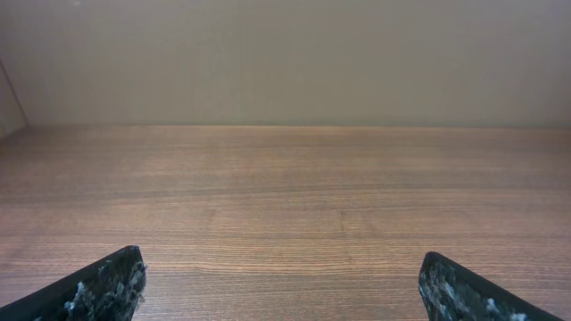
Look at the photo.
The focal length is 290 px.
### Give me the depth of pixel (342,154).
516 millimeters

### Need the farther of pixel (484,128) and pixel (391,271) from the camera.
pixel (484,128)

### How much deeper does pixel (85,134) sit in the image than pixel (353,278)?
295 millimeters

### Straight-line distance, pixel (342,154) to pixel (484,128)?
354 millimeters

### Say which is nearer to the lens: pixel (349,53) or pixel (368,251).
pixel (368,251)

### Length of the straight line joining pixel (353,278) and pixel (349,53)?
434 millimeters

